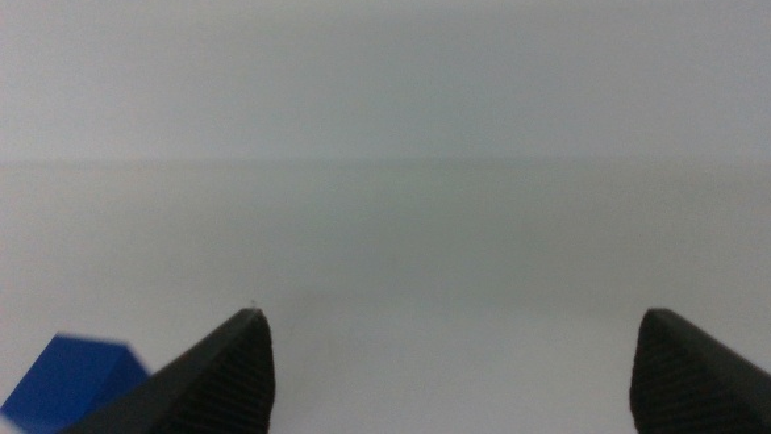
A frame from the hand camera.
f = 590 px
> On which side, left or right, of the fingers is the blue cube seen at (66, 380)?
left
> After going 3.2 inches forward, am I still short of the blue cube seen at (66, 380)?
yes
